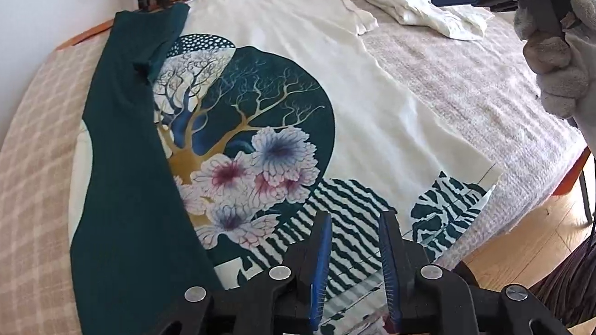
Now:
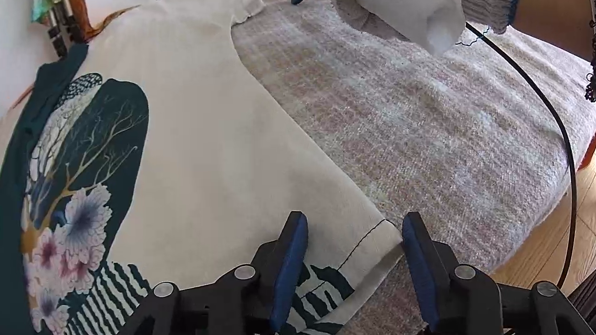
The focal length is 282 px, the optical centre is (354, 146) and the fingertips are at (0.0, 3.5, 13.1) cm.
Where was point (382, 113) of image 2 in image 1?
[474, 119]
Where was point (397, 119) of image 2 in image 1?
[481, 124]
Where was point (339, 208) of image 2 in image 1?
[474, 158]
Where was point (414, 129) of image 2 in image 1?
[489, 130]
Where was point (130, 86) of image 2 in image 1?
[279, 58]
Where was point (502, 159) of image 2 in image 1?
[530, 154]
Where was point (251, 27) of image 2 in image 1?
[370, 41]
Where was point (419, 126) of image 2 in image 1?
[492, 129]
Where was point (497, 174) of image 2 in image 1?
[529, 160]
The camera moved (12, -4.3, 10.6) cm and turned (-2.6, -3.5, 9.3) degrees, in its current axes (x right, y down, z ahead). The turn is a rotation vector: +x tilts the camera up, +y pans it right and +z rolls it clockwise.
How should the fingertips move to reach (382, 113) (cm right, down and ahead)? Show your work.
Match in image 1: (474, 119)
Lens distortion: too large to triangulate
Depth by eye ≈ 16.5 cm
Right of the camera = (x - centre x) · depth / focal length = (382 - 354) · 16.5 / 282 = 1.6 cm
Down from the camera = (y - centre y) · depth / focal length = (113 - 146) · 16.5 / 282 = -1.9 cm
Offset = (right, down, depth) - fingertips = (1.6, -1.9, 16.5) - (0.0, 3.5, 13.1) = (1.6, -5.4, 3.4) cm
Is that point where the fingertips would close? no
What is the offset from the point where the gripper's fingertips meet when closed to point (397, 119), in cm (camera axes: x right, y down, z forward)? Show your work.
Match in image 1: (481, 124)
Lens distortion: too large to triangulate
Depth by eye ≈ 16.2 cm
Right of the camera = (x - centre x) · depth / focal length = (397 - 354) · 16.2 / 282 = 2.5 cm
Down from the camera = (y - centre y) · depth / focal length = (119 - 146) · 16.2 / 282 = -1.6 cm
Offset = (right, down, depth) - fingertips = (2.5, -1.6, 16.2) - (0.0, 3.5, 13.1) = (2.5, -5.1, 3.1) cm
Is that point where the fingertips would close? no
